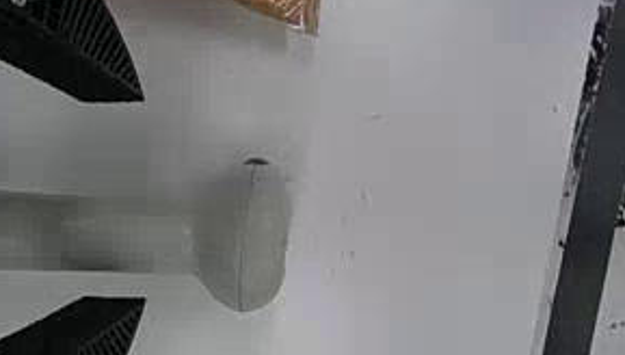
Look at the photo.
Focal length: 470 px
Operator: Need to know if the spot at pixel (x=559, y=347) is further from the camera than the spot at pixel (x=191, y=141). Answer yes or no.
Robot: yes
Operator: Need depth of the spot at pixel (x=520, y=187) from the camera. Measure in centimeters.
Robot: roughly 38.6 cm
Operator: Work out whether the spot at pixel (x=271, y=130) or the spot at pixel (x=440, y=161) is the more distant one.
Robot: the spot at pixel (x=440, y=161)
